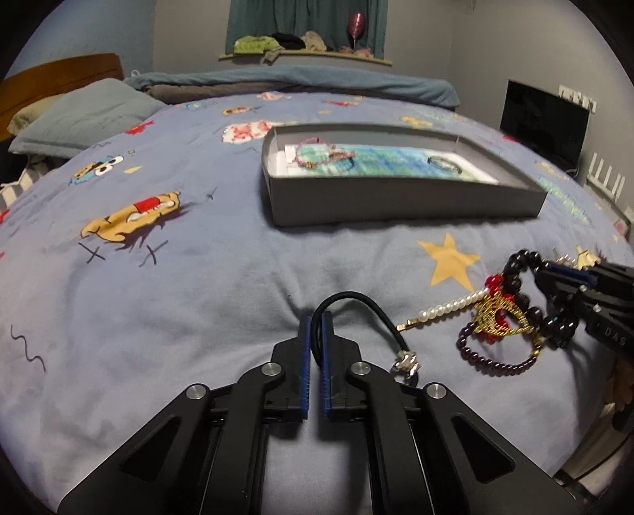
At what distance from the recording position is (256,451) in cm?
4.3

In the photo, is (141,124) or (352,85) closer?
(141,124)

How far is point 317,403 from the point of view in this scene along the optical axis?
3.49 inches

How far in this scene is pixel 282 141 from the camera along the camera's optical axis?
0.29m

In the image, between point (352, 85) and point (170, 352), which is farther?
point (352, 85)

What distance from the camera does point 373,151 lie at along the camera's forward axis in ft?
0.98

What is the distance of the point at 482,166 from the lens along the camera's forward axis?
277mm

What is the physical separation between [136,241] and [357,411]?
170mm

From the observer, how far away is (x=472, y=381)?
0.316ft

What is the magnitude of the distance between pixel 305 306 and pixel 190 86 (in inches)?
50.08

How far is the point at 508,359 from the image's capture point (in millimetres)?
102

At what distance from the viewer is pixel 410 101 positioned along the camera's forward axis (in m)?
1.02

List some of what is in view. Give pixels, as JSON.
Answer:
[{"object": "black cord bracelet", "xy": [369, 313]}]

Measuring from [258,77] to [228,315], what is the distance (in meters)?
1.21

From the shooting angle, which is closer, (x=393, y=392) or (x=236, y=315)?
(x=393, y=392)

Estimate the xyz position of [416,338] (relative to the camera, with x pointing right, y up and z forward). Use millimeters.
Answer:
(49, -38, 110)

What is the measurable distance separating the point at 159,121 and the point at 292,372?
30.09 inches

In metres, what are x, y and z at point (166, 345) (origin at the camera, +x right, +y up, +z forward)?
(-0.070, -0.039, 0.094)
